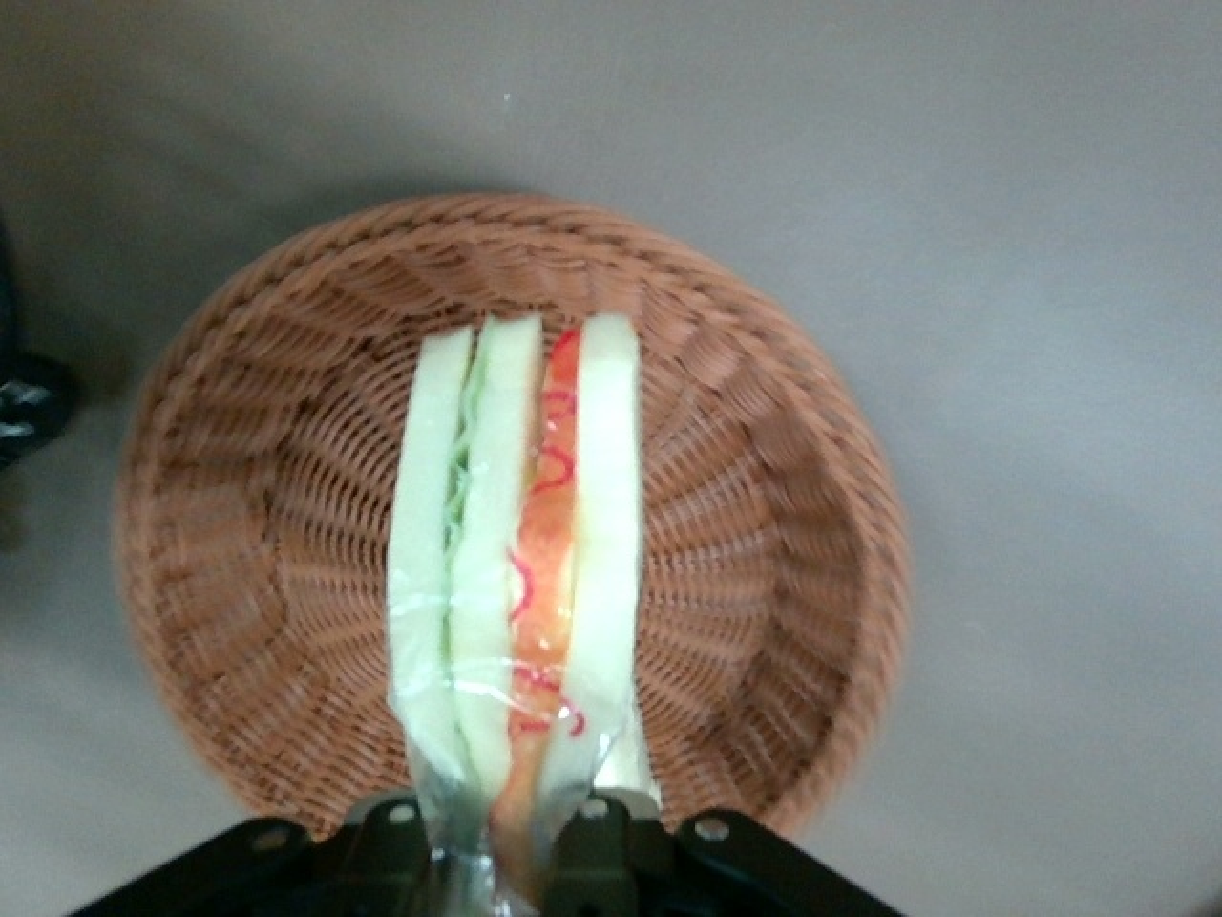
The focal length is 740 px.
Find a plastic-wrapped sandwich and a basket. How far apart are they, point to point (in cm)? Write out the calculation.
Plastic-wrapped sandwich: pixel (516, 524), depth: about 12.4 cm
Basket: pixel (256, 486), depth: about 29.9 cm
Gap in the image plane: about 12.9 cm
Depth gap = 29.9 - 12.4 = 17.5 cm
Straight-line distance = sqrt(gap in the image plane^2 + depth gap^2) = sqrt(12.9^2 + 17.5^2) = 21.7 cm
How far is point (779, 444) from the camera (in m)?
0.263
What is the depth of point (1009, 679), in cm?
32.1
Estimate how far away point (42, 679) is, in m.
0.359
